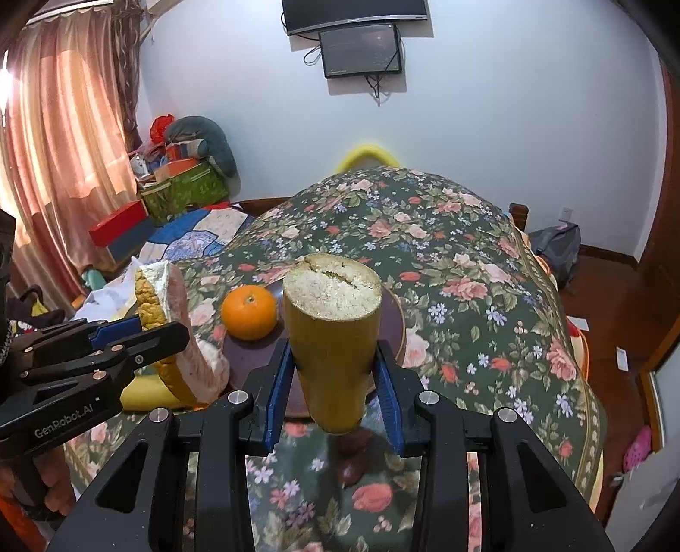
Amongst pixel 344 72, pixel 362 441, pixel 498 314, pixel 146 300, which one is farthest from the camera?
pixel 344 72

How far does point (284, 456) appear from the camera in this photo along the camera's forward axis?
0.565ft

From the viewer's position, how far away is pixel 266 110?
1318 mm

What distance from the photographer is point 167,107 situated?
1388 millimetres

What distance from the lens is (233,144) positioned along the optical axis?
1.500 meters

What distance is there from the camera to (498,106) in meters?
0.978

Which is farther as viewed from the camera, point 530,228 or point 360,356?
point 530,228

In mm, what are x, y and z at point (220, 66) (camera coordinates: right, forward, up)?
(-735, 1161, 1334)

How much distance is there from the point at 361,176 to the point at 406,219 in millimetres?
186

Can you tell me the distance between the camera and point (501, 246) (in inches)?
16.99

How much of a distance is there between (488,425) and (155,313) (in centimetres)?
17.1

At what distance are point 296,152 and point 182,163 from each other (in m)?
0.707

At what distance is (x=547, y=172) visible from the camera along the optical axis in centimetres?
108.0

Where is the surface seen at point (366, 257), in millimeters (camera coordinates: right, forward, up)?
(42, 417, 29)

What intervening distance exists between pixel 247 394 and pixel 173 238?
1.043 m

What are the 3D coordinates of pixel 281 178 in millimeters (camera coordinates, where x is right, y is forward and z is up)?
(-364, 1584, 621)

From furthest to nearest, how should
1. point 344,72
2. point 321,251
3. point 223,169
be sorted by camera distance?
point 223,169 → point 344,72 → point 321,251

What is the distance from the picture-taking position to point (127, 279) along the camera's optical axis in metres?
0.672

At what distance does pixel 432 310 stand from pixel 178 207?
1.579 metres

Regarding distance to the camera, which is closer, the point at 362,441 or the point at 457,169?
the point at 362,441

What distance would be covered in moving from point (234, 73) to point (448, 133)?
1297 mm

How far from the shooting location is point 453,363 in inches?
9.22

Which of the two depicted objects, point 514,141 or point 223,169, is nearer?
point 514,141
